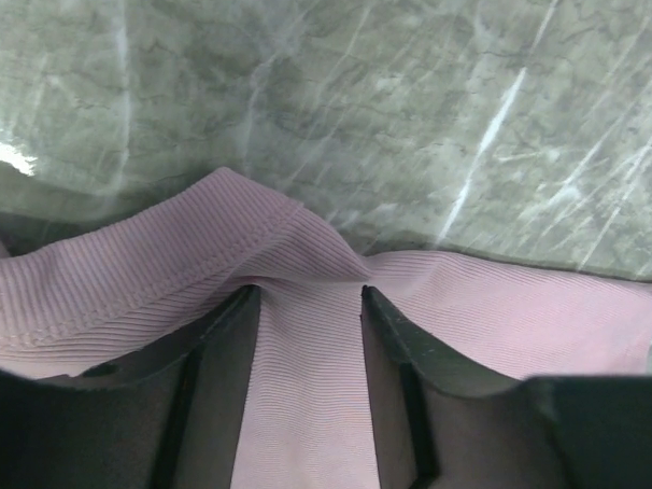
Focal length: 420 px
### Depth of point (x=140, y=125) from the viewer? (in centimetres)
11.0

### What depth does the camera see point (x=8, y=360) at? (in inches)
4.3

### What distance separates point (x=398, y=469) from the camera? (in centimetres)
7.9

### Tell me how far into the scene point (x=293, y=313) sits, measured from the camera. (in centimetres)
16.4

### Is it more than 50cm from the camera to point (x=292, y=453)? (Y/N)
N

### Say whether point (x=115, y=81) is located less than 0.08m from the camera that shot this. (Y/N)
N

